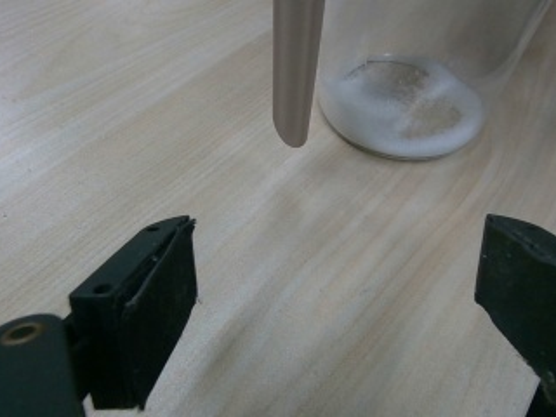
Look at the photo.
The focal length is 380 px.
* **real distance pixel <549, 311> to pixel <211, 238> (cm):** 11.0
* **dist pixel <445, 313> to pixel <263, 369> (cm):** 6.4
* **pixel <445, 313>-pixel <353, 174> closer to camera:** pixel <445, 313>
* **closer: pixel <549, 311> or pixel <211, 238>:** pixel <549, 311>
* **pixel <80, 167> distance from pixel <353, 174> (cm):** 11.7
